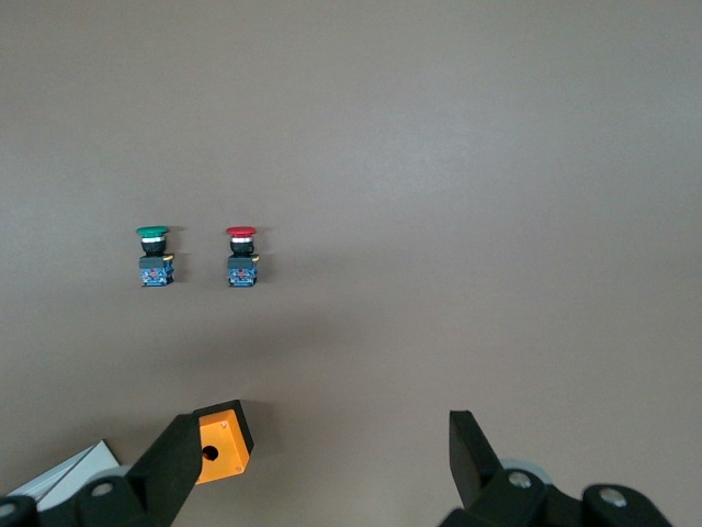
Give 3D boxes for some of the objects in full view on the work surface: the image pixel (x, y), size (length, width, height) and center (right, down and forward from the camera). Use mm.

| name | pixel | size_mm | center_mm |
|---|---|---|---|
| green push button | [149, 232] | [33, 14, 28] | [-259, -43, 564] |

